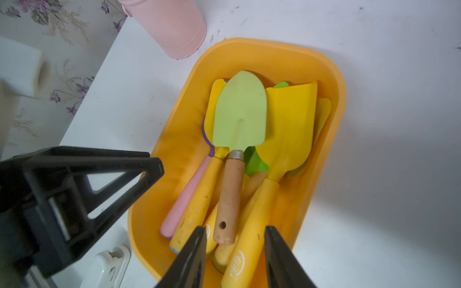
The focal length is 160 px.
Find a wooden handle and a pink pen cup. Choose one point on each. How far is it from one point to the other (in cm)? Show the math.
Wooden handle: at (229, 198), depth ≈ 16.5 cm
Pink pen cup: at (170, 19), depth ≈ 24.2 cm
Offset in the image plane ≈ 24.3 cm
Depth offset = 24.2 - 16.5 = 7.7 cm
Straight-line distance = sqrt(offset in the image plane^2 + depth offset^2) = sqrt(24.3^2 + 7.7^2) = 25.5 cm
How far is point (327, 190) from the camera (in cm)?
18.0
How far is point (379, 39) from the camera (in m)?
0.199
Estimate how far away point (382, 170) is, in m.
0.169
